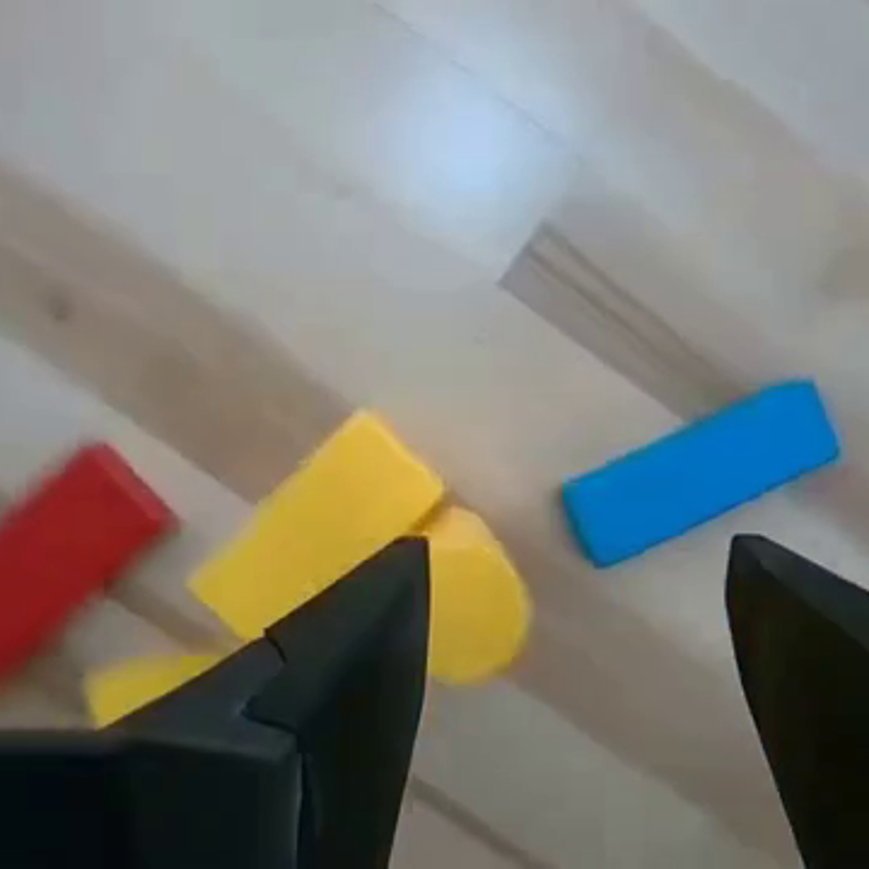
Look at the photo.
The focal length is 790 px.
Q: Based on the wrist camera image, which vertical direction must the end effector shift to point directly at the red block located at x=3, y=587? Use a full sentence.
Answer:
Per the wrist feed, pointing the jaws at the red block located at x=3, y=587 needs a move down.
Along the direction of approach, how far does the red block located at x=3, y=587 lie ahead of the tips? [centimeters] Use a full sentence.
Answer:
The axial distance from the jaws to the red block located at x=3, y=587 is 8 centimetres.
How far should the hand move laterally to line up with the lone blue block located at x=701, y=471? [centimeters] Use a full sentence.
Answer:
To line the gripper up with the lone blue block located at x=701, y=471, it needs to move 4 centimetres right.
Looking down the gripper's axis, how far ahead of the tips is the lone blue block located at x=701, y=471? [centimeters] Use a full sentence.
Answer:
The forward offset of the lone blue block located at x=701, y=471 from the gripper's fingertips along the approach axis is 10 centimetres.
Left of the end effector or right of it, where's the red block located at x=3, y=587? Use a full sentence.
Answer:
To line up with the red block located at x=3, y=587, the gripper must shift left.
